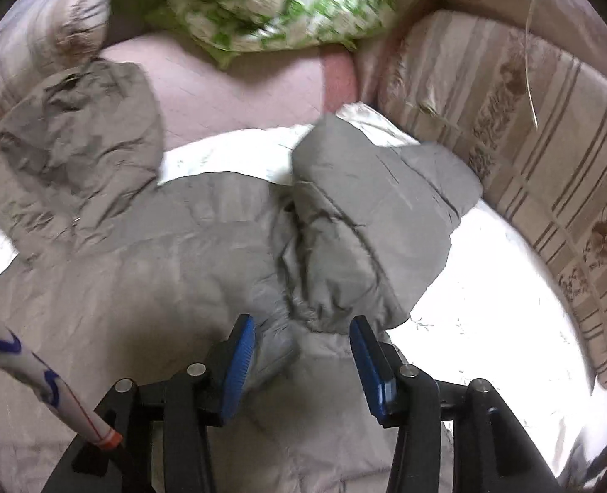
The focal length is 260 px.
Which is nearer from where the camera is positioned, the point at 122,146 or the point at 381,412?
the point at 381,412

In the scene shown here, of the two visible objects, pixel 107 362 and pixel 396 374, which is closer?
pixel 396 374

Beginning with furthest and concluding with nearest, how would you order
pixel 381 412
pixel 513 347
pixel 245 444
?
pixel 513 347, pixel 245 444, pixel 381 412

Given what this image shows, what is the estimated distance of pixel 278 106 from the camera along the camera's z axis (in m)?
0.385

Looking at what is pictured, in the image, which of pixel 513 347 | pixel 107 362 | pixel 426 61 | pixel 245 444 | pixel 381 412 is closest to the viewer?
pixel 381 412

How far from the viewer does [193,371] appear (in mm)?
70

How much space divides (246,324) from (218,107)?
35.9cm

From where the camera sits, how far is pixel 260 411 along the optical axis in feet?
0.445

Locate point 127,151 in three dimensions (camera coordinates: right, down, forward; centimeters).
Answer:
(-18.9, -10.5, 21.3)

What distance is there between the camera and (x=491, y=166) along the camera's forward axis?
1.096 feet

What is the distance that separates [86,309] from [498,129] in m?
0.589

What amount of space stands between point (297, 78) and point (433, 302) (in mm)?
399

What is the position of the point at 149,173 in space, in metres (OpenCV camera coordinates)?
(-0.169, -0.081, 0.237)

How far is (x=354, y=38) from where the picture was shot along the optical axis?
371 millimetres

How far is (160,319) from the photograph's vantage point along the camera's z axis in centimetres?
16.9

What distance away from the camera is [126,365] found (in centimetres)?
14.1

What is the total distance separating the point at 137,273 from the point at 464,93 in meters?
0.541

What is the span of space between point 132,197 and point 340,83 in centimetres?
41.6

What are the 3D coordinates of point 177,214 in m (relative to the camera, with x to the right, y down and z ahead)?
(-0.123, -0.032, 0.227)

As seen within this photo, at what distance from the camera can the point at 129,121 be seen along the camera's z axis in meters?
0.208

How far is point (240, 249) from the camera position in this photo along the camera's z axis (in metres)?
0.215

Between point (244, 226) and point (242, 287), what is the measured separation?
60 millimetres

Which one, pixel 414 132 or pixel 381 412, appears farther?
pixel 414 132
